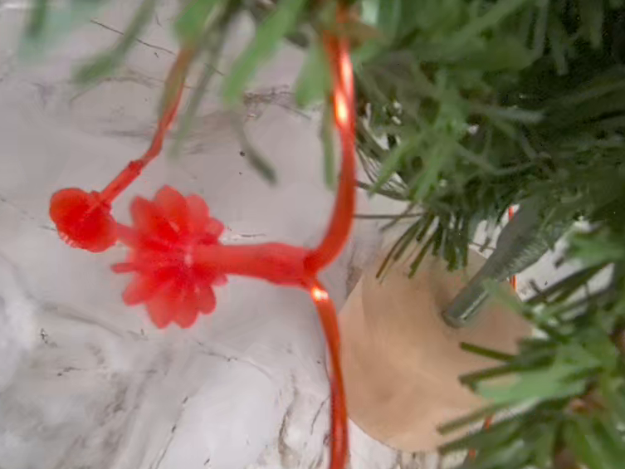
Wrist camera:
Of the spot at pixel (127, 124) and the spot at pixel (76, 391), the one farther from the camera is the spot at pixel (127, 124).
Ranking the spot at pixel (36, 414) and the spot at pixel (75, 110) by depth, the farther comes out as the spot at pixel (75, 110).
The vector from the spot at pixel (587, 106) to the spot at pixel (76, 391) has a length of one hundred ninety-two millimetres.
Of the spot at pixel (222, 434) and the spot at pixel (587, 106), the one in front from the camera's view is the spot at pixel (587, 106).
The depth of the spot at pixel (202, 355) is two hundred thirty-three millimetres.
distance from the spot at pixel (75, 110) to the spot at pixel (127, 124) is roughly twenty-six millimetres
